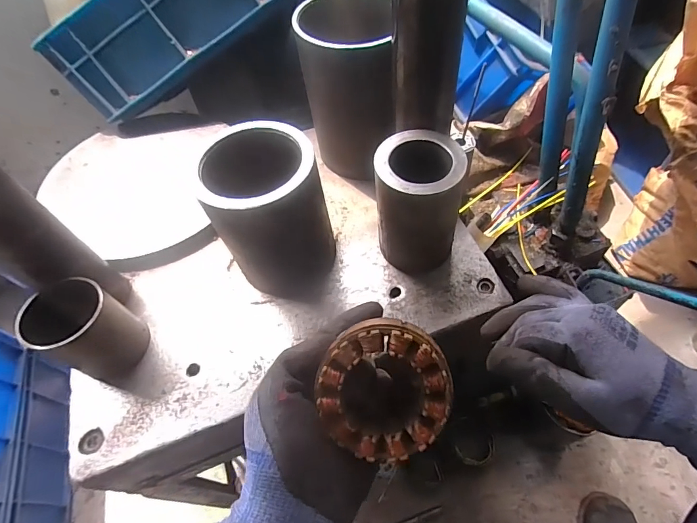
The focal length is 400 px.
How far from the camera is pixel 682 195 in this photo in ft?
2.124

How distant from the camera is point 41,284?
1.317ft

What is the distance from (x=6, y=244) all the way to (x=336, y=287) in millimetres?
289

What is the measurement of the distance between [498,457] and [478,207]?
1.542ft

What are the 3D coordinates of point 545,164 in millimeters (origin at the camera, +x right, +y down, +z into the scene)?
(266, -130, 507)

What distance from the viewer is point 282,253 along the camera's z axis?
0.407 metres

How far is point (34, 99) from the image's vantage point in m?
0.834

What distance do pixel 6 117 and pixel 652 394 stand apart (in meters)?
1.110

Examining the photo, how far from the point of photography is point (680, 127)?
23.17 inches

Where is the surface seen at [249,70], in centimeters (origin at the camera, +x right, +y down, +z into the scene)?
(-15.0, -30.0, 64.7)

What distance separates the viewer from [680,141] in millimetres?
599

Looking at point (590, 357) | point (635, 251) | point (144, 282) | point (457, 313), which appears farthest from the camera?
point (635, 251)

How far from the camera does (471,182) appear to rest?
0.642 m

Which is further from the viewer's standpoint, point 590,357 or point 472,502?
point 472,502

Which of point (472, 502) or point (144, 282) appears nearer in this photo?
point (144, 282)

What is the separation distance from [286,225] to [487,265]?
0.237 meters

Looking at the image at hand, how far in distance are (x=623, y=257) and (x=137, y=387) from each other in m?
1.014

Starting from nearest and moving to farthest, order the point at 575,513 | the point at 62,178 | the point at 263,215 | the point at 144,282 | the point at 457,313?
the point at 263,215 < the point at 457,313 < the point at 144,282 < the point at 62,178 < the point at 575,513

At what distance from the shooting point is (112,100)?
593 mm

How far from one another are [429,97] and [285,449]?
0.327m

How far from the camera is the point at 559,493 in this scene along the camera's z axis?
0.682 meters

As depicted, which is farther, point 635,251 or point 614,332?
point 635,251

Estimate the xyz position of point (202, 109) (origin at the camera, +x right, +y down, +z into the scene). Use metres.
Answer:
(-0.235, -0.251, 0.690)
